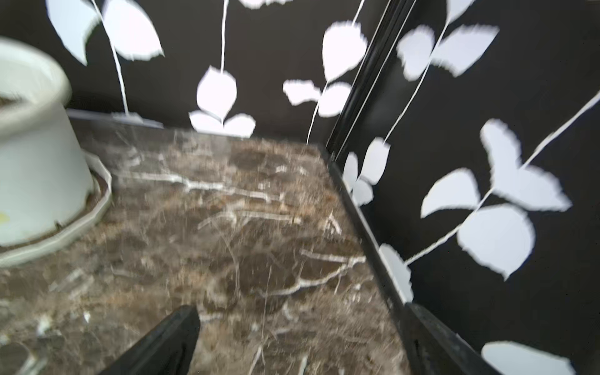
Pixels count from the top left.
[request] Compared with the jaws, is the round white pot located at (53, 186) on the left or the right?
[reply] Left!
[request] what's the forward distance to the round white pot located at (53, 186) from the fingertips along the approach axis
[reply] 13.7 cm or so.
